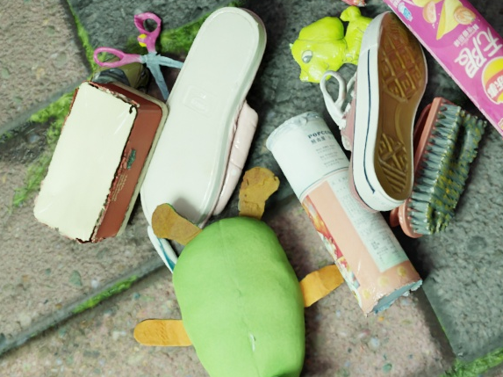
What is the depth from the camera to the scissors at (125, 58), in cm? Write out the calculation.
Opposite edges: (92, 54), (169, 93)
Physical size across the line of sight ≈ 10.4 cm
Size in the image = √((169 − 92)² + (93 − 54)²) = 86 px
Focal length ≈ 810 px
Distance from the camera = focal length × physical size / size in the image = 810 × 10.4 / 86 = 98.0 cm
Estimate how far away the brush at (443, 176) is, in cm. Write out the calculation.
Opposite edges: (457, 105), (415, 237)
Physical size across the line of sight ≈ 14.6 cm
Size in the image = √((457 − 415)² + (237 − 105)²) = 139 px
Distance from the camera = focal length × physical size / size in the image = 810 × 14.6 / 139 = 85.1 cm
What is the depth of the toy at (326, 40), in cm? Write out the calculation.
Opposite edges: (293, 57), (371, 18)
Physical size across the line of sight ≈ 10.1 cm
Size in the image = √((371 − 293)² + (57 − 18)²) = 87 px
Distance from the camera = focal length × physical size / size in the image = 810 × 10.1 / 87 = 94.0 cm
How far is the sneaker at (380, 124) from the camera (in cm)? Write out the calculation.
Opposite edges: (390, 12), (381, 211)
Physical size across the line of sight ≈ 21.0 cm
Size in the image = √((390 − 381)² + (211 − 12)²) = 199 px
Distance from the camera = focal length × physical size / size in the image = 810 × 21.0 / 199 = 85.5 cm
